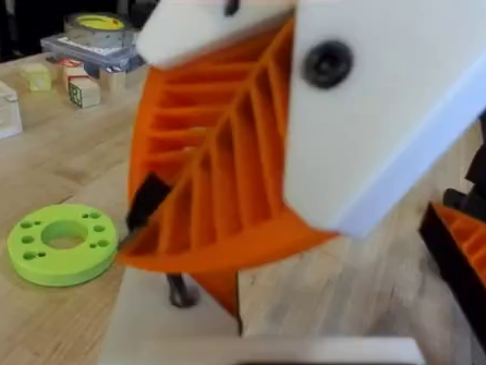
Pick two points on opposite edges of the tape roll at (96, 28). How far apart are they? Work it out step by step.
Physical size ≈ 9.9 cm
Edge pixels: (65, 31), (126, 31)
Size in pixels = 126 - 65 = 61 px
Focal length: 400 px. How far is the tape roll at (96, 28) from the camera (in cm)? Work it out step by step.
Depth = focal length · physical size / size in pixels = 400 · 9.9 / 61 = 64.9 cm
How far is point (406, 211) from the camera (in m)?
0.514
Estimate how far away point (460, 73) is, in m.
0.080
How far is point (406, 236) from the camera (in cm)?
47.1
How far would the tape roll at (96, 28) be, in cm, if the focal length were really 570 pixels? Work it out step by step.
Depth = focal length · physical size / size in pixels = 570 · 9.9 / 61 = 92.5 cm
